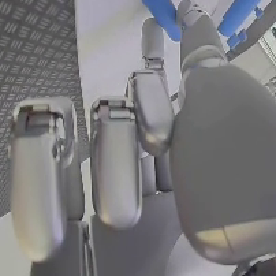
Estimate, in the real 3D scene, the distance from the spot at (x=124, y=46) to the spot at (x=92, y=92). 6.0 centimetres
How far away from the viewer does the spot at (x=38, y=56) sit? 11.3 centimetres
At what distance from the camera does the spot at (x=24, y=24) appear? 8.6 centimetres
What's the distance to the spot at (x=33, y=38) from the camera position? 9.8 centimetres
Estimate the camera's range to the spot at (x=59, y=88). 15.7 centimetres
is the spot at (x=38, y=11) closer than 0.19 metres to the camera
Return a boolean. true
